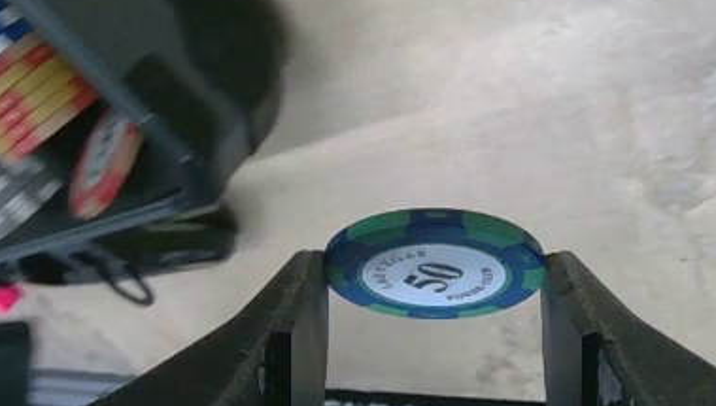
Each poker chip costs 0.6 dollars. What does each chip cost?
Each chip costs 0.6 dollars.
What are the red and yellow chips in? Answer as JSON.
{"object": "red and yellow chips", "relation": "in", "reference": "black case"}
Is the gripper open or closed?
Closed on an object
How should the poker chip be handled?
Grip it firmly by opposite edges so it doesn't slip or flip.
Compute the norm of the vector from the green-blue chip near (435, 265) to the surface at (114, 359). (Unit: centimetres)
45.8 centimetres
what depth is the green-blue chip near (435, 265) at
(Unit: centimetres)
14.2 centimetres
Is the surface at (114, 359) or the surface at (271, 53) the nearer one?
The surface at (271, 53)
